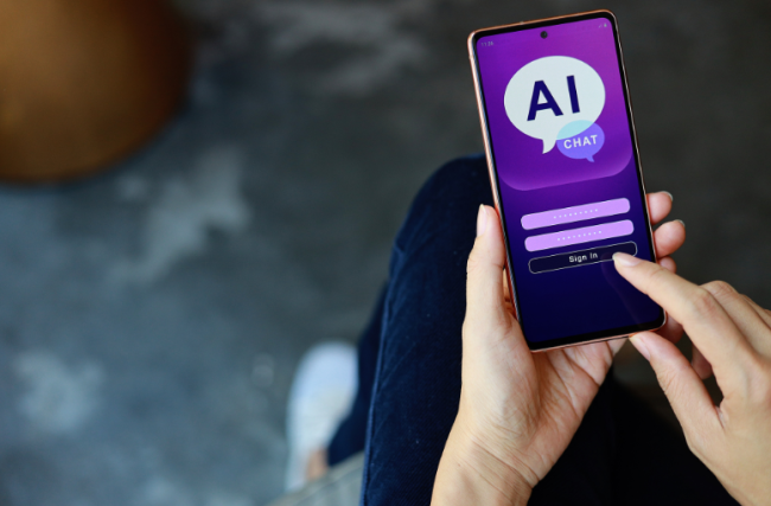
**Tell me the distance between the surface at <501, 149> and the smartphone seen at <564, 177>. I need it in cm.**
3.3 cm

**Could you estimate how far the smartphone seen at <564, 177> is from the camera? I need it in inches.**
12.7 in

